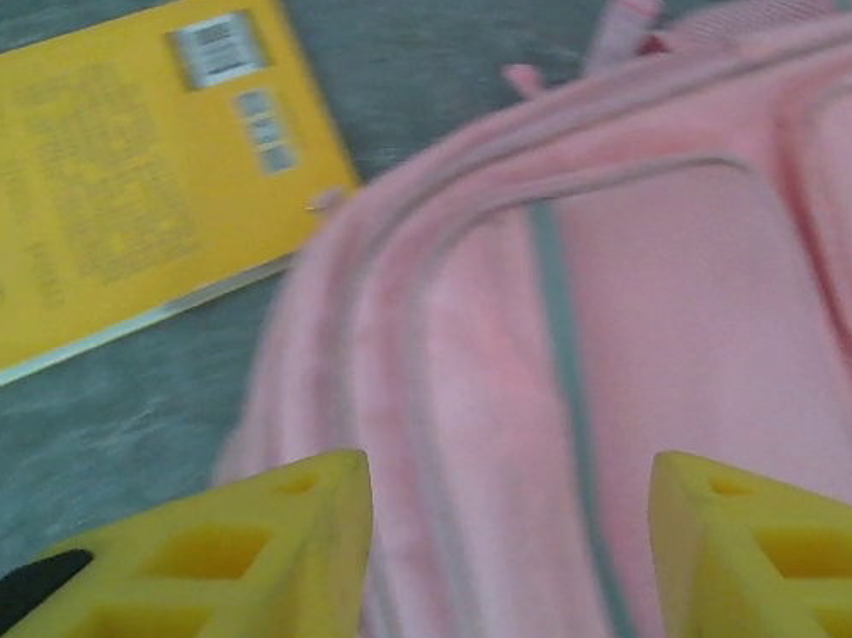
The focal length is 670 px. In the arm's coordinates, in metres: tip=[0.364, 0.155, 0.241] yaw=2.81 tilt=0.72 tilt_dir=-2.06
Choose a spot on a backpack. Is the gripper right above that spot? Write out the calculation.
Backpack: pixel (675, 341)
Going straight down, the gripper lands at: (462, 440)
Error right in the picture ≈ 0.077 m
Error up in the picture ≈ 0.033 m
Picture right, in the arm's axes = (cos(yaw), sin(yaw)) = (cos(2.81), sin(2.81)) = (-0.946, 0.326)
Picture up, in the arm's axes = (-sin(yaw), cos(yaw)) = (-0.326, -0.946)
Move = error right · picture right + error up · picture up = 0.077 · (-0.946, 0.326) + 0.033 · (-0.326, -0.946) = (-0.084, -0.006) m
Goal = tip + move = (0.364, 0.155) + (-0.084, -0.006) = (0.280, 0.149) m
Distance to move = √((-0.084)² + (-0.006)²) = 0.084 m
Lined up (within 0.02 m)? 0.084 ≥ 0.02, so no
